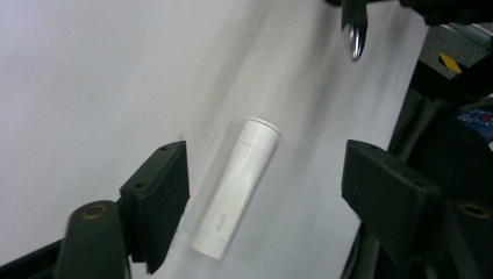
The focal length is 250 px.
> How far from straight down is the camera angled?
14 deg
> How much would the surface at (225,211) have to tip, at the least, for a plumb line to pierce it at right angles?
4 deg
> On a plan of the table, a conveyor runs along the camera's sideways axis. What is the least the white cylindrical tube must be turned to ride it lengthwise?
66 deg
